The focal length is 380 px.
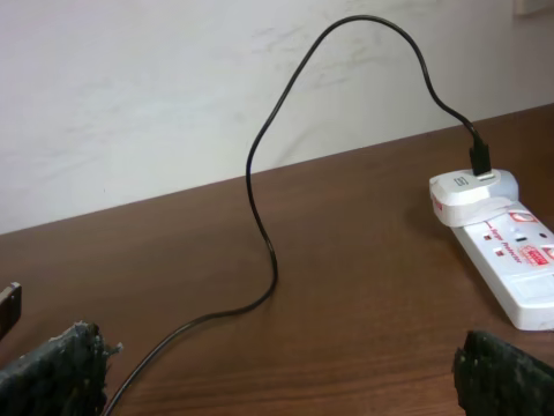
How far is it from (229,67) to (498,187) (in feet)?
1.314

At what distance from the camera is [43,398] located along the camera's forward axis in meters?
0.074

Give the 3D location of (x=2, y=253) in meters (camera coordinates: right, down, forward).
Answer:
(-0.451, 0.075, 0.622)

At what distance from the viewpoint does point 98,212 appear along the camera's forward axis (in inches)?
26.37

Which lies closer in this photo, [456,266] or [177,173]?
[456,266]

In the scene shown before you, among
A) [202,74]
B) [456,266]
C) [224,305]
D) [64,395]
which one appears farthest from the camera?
[202,74]

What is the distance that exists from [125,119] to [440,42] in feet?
1.606

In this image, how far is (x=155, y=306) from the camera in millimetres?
399

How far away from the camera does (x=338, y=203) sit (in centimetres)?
48.1

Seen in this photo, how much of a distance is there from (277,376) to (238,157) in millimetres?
405

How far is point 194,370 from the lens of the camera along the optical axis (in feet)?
1.018

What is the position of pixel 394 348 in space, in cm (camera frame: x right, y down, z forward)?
(8.7, 10.4, 27.6)

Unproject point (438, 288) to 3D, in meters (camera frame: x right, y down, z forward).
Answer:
(0.137, 0.068, 0.314)

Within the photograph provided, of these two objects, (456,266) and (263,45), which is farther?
(263,45)

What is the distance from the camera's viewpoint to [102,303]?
16.87 inches

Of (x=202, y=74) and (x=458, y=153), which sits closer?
(x=458, y=153)

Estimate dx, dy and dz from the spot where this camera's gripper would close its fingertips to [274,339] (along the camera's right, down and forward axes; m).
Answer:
(-0.004, 0.076, 0.222)

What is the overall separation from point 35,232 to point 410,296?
64.5cm

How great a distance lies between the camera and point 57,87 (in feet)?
1.876

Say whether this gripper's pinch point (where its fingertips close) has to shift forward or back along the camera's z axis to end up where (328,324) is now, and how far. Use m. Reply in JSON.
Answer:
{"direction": "forward", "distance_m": 0.219}

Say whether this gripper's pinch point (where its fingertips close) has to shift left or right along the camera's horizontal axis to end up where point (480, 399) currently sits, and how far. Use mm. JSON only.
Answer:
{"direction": "right", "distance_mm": 45}

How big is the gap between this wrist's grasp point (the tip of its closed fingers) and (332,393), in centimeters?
19.4

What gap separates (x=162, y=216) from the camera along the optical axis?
0.587 metres

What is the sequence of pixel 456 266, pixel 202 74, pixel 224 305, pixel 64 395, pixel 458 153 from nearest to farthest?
pixel 64 395 → pixel 456 266 → pixel 224 305 → pixel 458 153 → pixel 202 74

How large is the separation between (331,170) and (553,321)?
0.363 meters

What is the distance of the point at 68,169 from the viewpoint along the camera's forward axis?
0.636 m

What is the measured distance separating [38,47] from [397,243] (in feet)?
1.854
